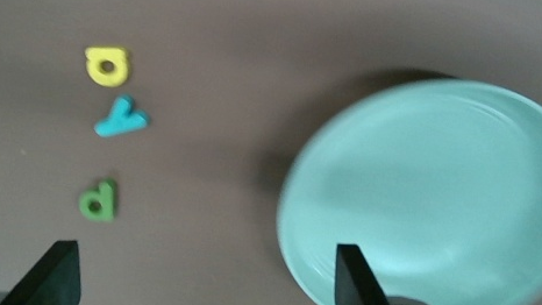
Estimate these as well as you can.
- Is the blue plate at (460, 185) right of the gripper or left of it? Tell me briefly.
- Right, judging by the image.
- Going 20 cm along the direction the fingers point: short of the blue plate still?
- No.
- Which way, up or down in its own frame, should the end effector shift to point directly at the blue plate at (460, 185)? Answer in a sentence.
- It's down in the gripper's frame.
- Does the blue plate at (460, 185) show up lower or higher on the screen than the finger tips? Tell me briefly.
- In the picture, the blue plate at (460, 185) appears higher than the finger tips.
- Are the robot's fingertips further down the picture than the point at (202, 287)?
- No.
